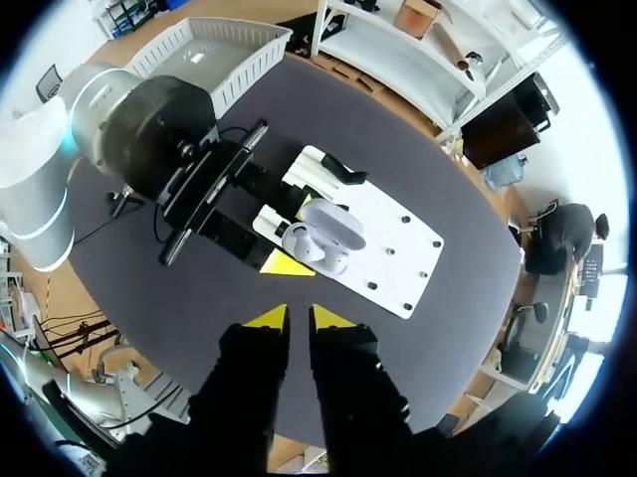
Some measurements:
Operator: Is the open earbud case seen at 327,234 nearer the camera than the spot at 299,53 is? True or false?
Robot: True
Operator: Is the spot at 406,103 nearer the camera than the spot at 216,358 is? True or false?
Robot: False
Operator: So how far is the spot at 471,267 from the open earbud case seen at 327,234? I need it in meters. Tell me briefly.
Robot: roughly 0.40 metres
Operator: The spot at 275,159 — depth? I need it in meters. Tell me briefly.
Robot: Maybe 0.31 metres.
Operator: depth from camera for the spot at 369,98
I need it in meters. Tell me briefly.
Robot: Its depth is about 0.35 metres.
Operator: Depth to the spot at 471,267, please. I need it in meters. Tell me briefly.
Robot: 0.34 metres or so.
